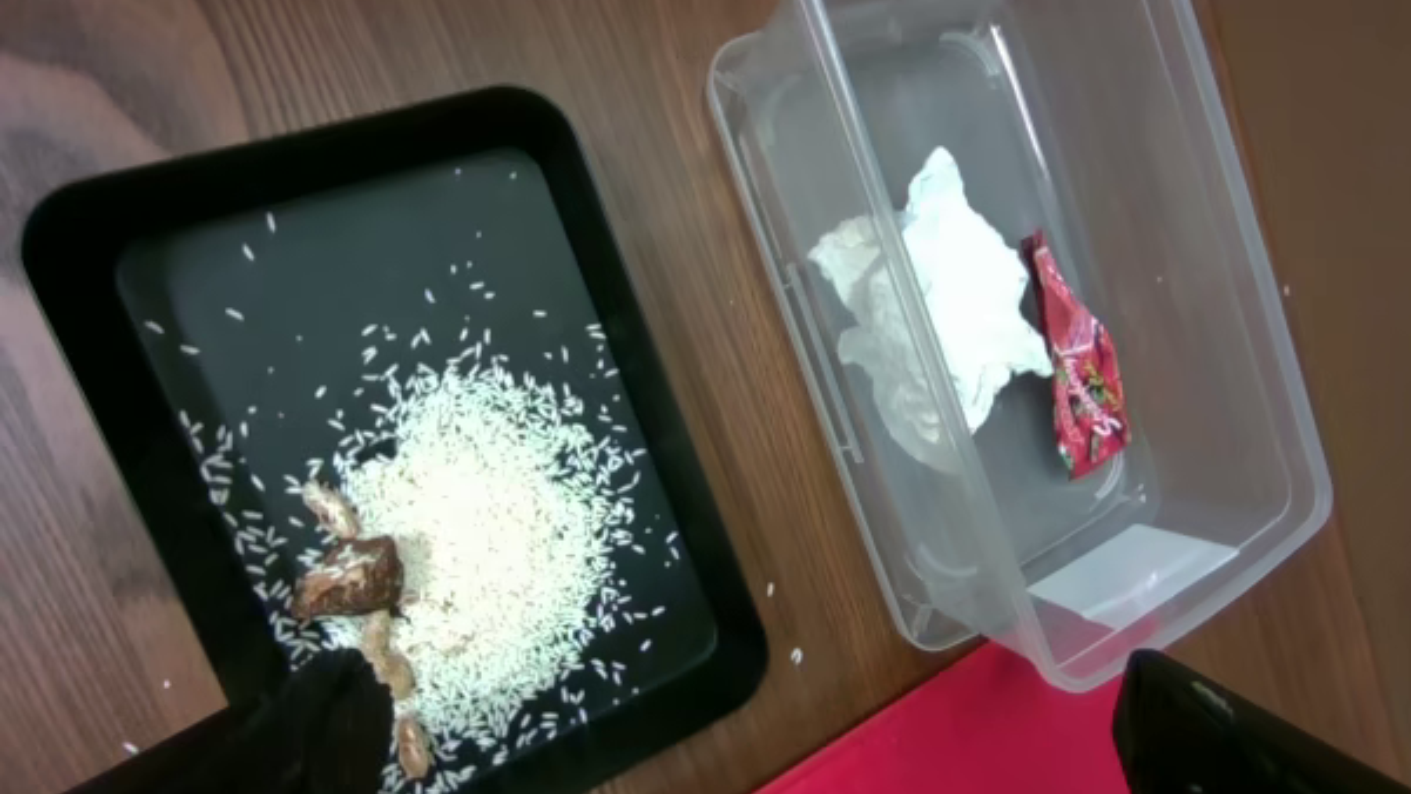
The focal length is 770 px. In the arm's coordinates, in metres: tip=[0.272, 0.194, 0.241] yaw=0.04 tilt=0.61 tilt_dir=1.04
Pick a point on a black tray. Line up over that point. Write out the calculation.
Black tray: at (440, 184)
Where the gripper would land: (546, 519)
Offset right in the image ≈ -0.047 m
Offset up in the image ≈ 0.142 m
Image right, in the arm's axes = (cos(yaw), sin(yaw)) = (cos(0.04), sin(0.04)) = (0.999, 0.040)
Image up, in the arm's axes = (-sin(yaw), cos(yaw)) = (-0.040, 0.999)
Move = offset right · image right + offset up · image up = -0.047 · (0.999, 0.040) + 0.142 · (-0.040, 0.999) = (-0.053, 0.140) m
Goal = tip + move = (0.272, 0.194) + (-0.053, 0.140) = (0.219, 0.334) m
Length of the move = √((-0.053)² + 0.140²) = 0.150 m
Lined up before moving (within 0.02 m)? 0.150 ≥ 0.02, so no
